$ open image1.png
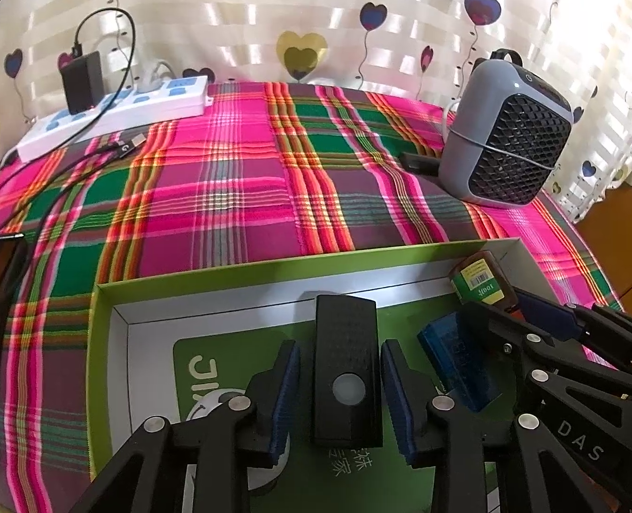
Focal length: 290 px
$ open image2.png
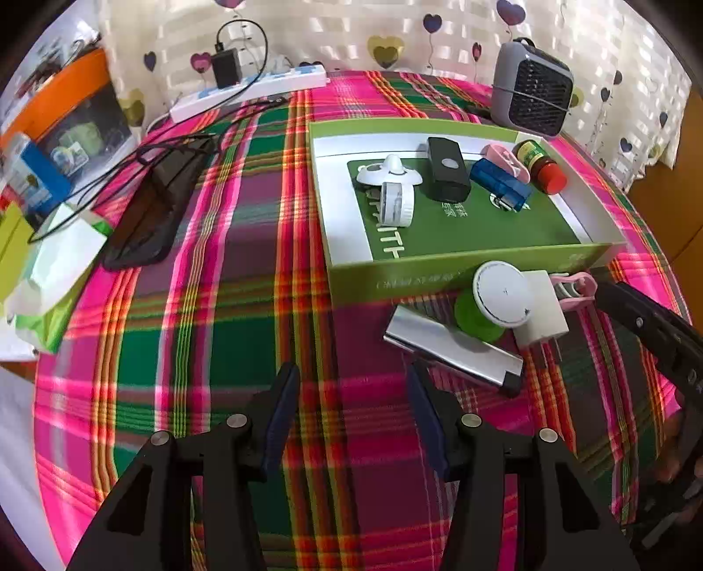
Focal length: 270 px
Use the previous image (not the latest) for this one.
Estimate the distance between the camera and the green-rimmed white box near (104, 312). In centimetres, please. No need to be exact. about 10 centimetres
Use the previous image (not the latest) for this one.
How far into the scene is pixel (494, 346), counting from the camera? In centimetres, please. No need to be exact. about 11 centimetres
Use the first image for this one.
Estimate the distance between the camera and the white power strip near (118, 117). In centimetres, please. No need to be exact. about 22 centimetres
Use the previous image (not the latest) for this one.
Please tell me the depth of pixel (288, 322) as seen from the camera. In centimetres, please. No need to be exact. about 14 centimetres
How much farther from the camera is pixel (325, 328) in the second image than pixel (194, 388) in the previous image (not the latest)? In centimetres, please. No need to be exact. 3 centimetres
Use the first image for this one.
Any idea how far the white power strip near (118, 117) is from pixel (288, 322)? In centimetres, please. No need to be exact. about 28 centimetres
